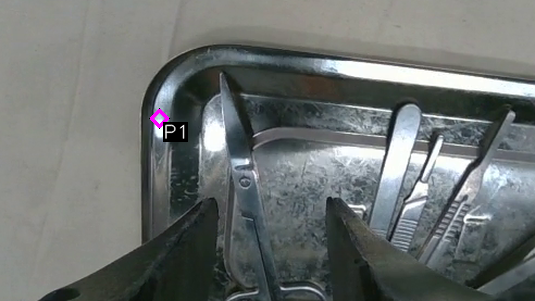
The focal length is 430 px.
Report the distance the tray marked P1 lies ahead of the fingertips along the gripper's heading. Around 0.042 m to go.
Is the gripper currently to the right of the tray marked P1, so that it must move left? yes
